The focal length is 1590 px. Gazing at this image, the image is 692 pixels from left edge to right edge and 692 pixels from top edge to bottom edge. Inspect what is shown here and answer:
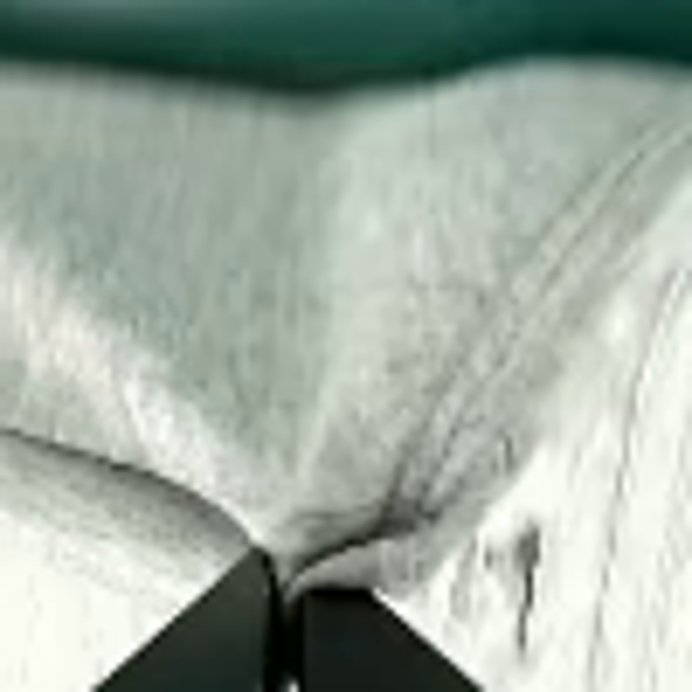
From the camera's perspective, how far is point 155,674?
0.430ft

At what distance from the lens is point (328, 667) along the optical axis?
0.140 meters

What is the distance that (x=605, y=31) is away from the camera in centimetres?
24.1

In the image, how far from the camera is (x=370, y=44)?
0.246 meters

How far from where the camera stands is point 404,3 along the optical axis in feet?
0.798

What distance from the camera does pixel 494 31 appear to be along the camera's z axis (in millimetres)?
243

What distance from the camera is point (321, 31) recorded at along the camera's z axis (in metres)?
0.246

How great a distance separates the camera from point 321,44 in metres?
0.247

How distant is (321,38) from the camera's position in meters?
0.247
